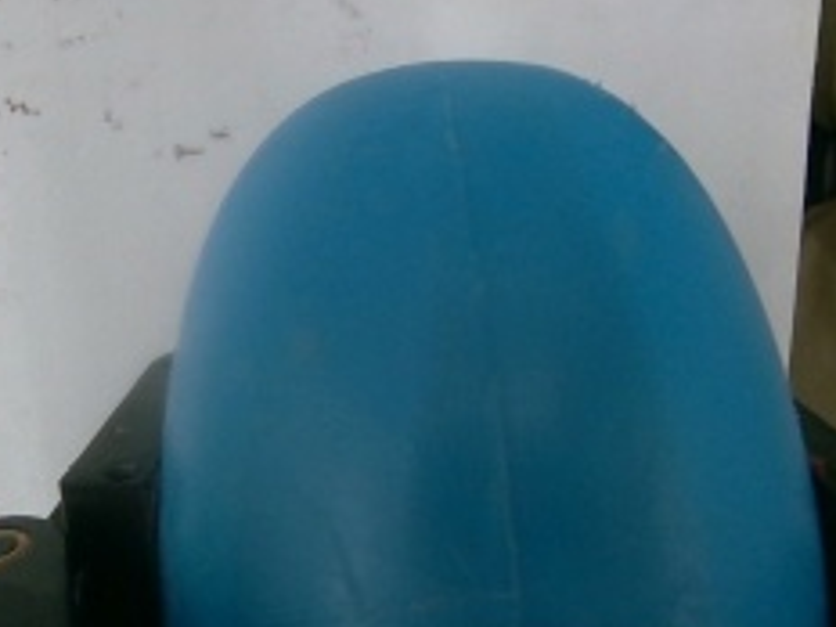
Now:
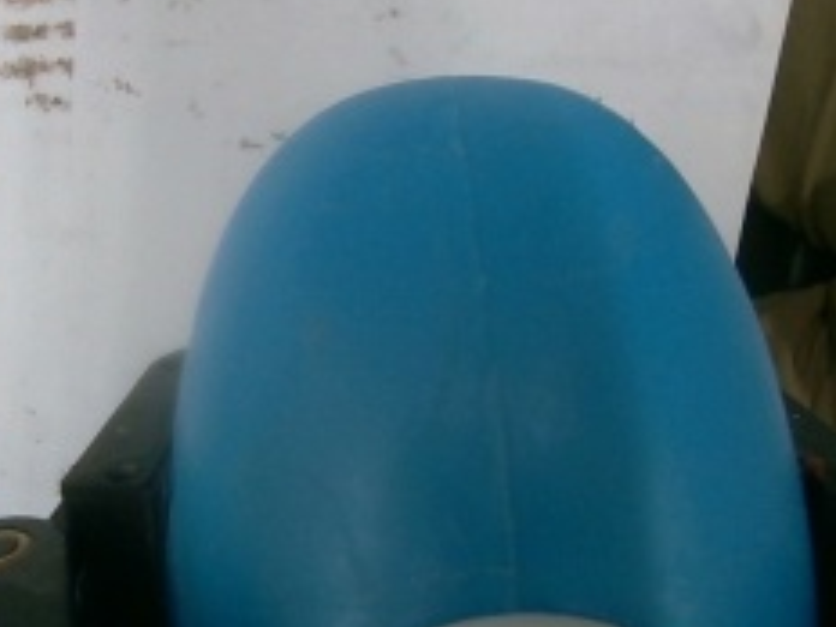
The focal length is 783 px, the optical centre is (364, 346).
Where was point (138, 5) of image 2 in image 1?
[15, 2]
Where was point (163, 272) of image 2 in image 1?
[114, 323]
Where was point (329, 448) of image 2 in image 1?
moved
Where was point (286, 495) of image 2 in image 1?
moved
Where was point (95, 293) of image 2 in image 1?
[37, 363]
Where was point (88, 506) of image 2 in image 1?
on the gripper
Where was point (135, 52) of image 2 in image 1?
[23, 61]
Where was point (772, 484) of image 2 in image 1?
on the gripper
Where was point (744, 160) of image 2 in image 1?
[798, 62]
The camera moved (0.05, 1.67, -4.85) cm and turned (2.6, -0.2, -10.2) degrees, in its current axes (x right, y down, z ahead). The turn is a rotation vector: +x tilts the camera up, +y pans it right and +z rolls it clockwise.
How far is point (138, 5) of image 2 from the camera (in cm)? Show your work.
In image 1: (15, 2)
Lens distortion: small
Without the rotation = (15, 2) rotated by (-2.6, 0.2, 10.2) degrees = (87, -11)
Parallax in x = 87 - 138 = -51 px
Pixels from centre = 87 - 364 = -277 px
Depth = (focal length * move right - pixels from centre * move ahead) / parallax = (783 * 0.05 - (-277) * (-4.85)) / (-51) = (39.15 - 1343.45) / (-51) = -1304.3 / (-51) = 25.6 cm
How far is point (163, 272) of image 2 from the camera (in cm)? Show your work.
In image 1: (114, 323)
Lens distortion: small
Without the rotation = (114, 323) rotated by (-2.6, 0.2, 10.2) degrees = (122, 315)
Parallax in y = 315 - 272 = 43 px
Pixels from centre = 315 - 346 = -31 px
Depth = (focal length * move down - pixels from centre * move ahead) / parallax = (783 * 1.67 - (-31) * (-4.85)) / 43 = (1307.61 - 150.35) / 43 = 1157.26 / 43 = 26.9 cm
